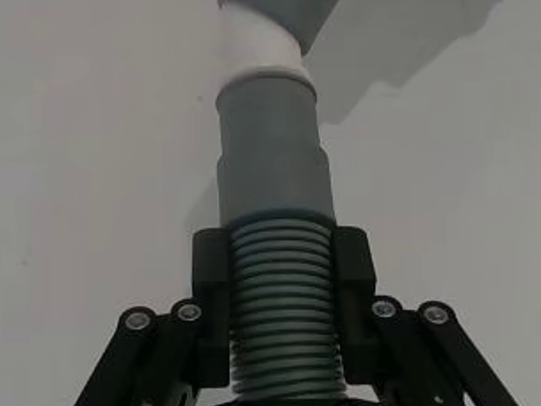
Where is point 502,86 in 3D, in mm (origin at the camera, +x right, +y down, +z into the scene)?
(95, -48, 287)

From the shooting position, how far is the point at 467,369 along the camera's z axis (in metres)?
0.136

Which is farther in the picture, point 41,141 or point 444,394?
point 41,141

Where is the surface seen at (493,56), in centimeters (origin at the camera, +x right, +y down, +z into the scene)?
(9.4, -6.2, 29.3)

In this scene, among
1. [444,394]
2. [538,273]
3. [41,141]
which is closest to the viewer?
[444,394]

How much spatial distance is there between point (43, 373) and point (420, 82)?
19.6 cm

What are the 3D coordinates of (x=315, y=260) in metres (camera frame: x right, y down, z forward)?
(0.010, 0.013, 0.157)

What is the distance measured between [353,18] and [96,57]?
14.1 cm

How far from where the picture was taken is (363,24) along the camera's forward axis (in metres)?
0.318

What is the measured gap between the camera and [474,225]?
0.881 feet

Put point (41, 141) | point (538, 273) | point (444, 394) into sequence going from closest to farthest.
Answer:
point (444, 394) → point (538, 273) → point (41, 141)

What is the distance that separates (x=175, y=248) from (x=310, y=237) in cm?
15.4

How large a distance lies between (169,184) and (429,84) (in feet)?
0.409

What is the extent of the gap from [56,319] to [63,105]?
12.3 cm

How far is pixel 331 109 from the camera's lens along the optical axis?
1.008ft

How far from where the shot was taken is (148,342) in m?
0.145

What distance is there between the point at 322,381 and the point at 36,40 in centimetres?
30.6

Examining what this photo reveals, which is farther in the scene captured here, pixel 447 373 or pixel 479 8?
pixel 479 8

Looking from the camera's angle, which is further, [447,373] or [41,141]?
[41,141]

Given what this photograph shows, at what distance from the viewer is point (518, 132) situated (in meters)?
0.277

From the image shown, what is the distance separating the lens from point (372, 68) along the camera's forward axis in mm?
308

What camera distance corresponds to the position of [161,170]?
331 mm

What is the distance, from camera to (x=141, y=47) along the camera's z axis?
0.367 m
